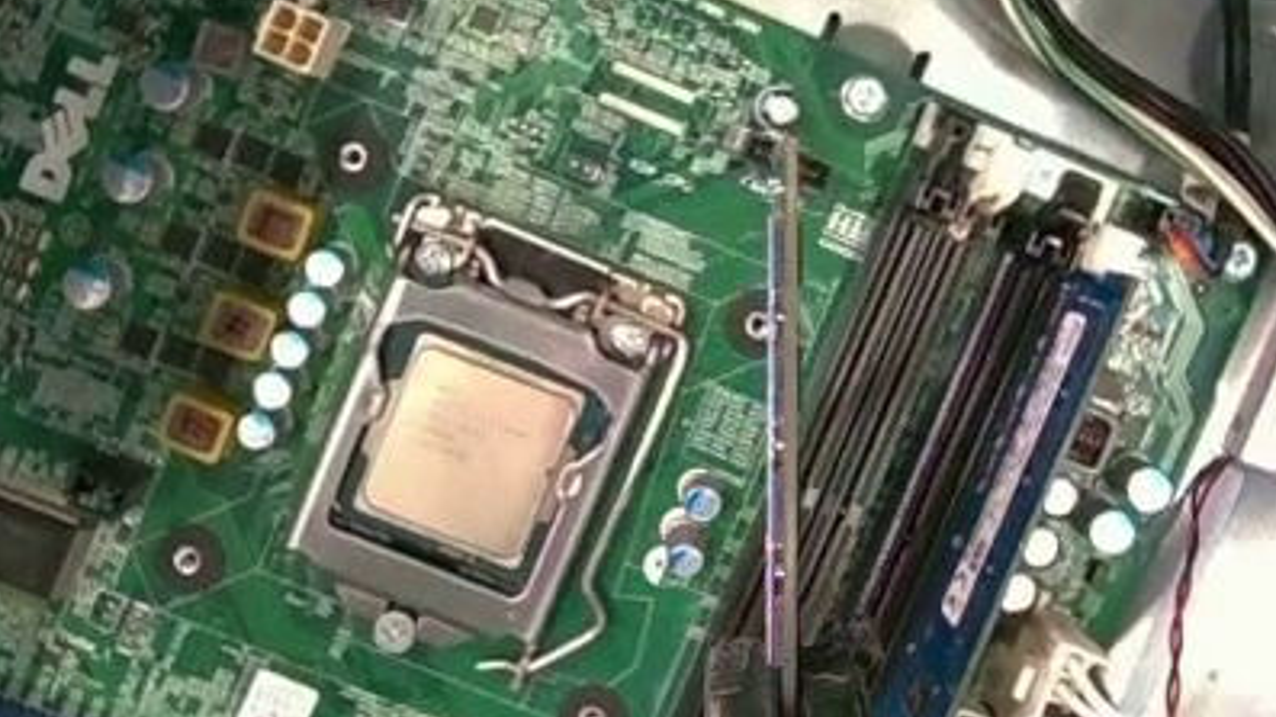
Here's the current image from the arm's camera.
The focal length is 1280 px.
* **required jaw opening for the CPU:** 3.1 cm
* **range to the motherboard:** 21.6 cm
* **camera-to-CPU distance:** 21.4 cm
* **Euclidean the CPU seen at (467, 454)–the motherboard seen at (69, 152):** 8.5 cm
